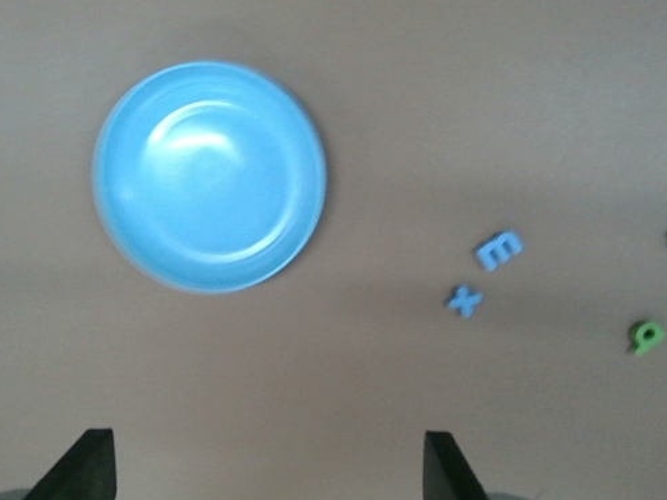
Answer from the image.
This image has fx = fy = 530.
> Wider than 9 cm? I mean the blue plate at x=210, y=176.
yes
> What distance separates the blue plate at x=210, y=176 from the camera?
roughly 47.1 cm
